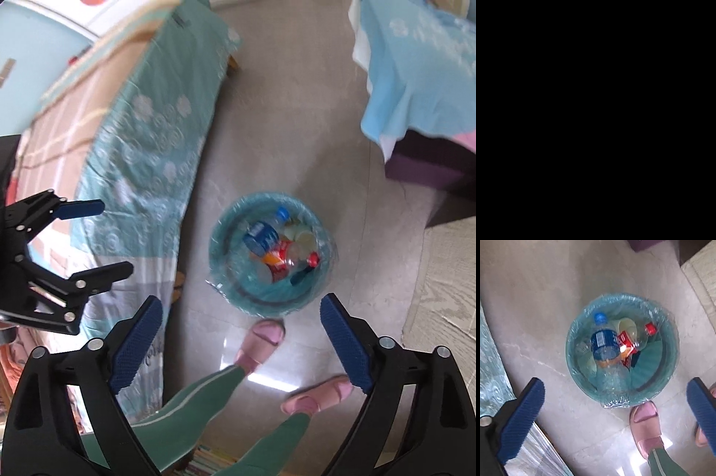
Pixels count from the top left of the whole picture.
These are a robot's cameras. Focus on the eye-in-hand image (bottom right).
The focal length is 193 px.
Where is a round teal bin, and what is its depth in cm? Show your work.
Pixel: (572, 336)
Edge pixels: (565, 350), (679, 350)
Apparent size = 679 - 565 = 114 px
Physical size ≈ 24.1 cm
Distance = focal length × physical size / apparent size = 193 × 24.1 / 114 = 40.8 cm
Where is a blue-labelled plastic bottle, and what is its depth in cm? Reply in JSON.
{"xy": [604, 346], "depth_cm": 39.5}
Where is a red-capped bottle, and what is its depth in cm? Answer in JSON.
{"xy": [650, 328], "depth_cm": 45.0}
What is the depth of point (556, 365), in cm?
62.3
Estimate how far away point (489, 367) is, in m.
0.402
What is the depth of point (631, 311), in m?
0.457
